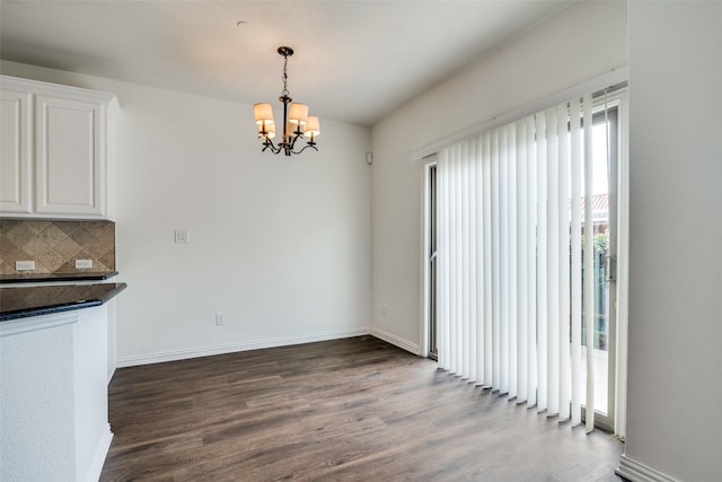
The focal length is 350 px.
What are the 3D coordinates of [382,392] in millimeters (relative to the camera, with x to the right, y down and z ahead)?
(180, 1235, 2818)

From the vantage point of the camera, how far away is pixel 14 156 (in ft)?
8.94

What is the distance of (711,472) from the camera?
1497 millimetres

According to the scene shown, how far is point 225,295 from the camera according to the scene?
3848 millimetres

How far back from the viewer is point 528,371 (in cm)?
257

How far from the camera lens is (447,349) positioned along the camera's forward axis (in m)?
3.32

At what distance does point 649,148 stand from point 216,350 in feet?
13.2

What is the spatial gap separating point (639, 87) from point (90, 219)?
4.06 metres

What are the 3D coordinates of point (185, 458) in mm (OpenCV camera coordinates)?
(-988, 1226, 1942)

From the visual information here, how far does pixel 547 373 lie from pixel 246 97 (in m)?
3.82

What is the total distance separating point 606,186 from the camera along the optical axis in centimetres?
219

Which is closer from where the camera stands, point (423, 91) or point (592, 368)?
point (592, 368)

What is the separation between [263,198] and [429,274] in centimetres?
210

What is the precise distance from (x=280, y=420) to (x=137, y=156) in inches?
114

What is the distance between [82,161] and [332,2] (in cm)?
243

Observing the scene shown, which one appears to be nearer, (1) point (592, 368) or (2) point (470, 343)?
(1) point (592, 368)

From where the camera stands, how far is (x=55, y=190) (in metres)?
2.85

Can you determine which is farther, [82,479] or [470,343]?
[470,343]

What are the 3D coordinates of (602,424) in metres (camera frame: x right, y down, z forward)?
(1.55, 1.18, 2.21)

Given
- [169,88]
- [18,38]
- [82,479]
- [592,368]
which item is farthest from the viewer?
[169,88]

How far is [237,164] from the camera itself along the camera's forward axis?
3.91m

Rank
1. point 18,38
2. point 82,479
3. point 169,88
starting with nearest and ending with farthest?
point 82,479
point 18,38
point 169,88

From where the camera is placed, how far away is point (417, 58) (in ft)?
9.72
